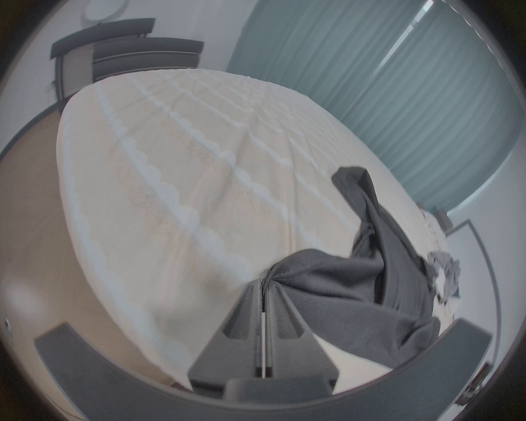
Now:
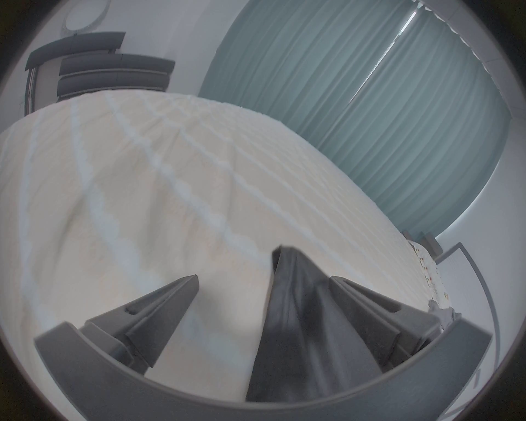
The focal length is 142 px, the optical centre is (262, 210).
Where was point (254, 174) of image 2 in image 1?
[306, 124]
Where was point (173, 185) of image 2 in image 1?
[281, 120]
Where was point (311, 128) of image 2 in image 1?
[334, 102]
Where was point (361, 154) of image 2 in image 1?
[380, 127]
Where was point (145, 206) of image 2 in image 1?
[277, 123]
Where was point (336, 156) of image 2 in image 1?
[357, 127]
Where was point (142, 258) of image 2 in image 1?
[286, 134]
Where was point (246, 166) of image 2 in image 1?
[301, 121]
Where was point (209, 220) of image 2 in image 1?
[298, 133]
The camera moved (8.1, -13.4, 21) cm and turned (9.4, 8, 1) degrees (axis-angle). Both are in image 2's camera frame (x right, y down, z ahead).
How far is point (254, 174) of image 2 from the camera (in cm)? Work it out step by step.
Match in image 1: (306, 124)
Lens distortion: too large to triangulate
Depth by eye ≈ 20.8 cm
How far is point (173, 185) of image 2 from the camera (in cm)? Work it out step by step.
Match in image 1: (281, 120)
Lens distortion: too large to triangulate
Depth by eye ≈ 11.9 cm
